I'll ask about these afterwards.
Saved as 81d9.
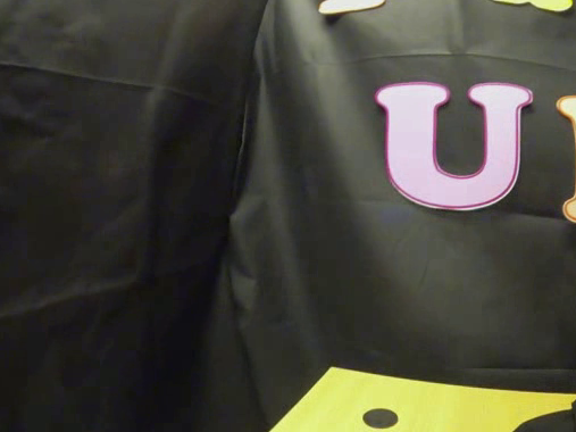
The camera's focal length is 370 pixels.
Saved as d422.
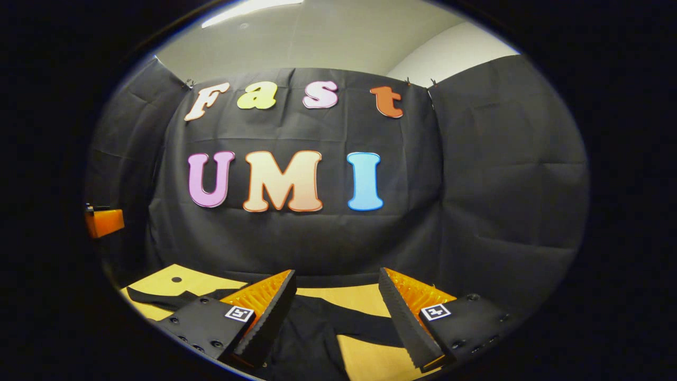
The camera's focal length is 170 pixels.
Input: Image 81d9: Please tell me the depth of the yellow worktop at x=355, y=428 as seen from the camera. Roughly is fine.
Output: 40 cm
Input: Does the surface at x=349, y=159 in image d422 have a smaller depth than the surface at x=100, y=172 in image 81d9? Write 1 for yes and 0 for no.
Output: 0
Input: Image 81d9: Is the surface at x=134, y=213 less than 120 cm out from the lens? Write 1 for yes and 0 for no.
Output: 1
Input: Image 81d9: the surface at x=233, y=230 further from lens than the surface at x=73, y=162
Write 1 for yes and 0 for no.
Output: 1
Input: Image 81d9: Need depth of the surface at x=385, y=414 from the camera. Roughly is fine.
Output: 42 cm
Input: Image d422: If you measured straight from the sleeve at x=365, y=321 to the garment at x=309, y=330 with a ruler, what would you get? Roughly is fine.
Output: 16 cm
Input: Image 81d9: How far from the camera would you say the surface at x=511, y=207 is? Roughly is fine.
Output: 58 cm
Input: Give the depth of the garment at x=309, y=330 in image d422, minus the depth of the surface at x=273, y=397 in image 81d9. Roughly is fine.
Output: -51 cm
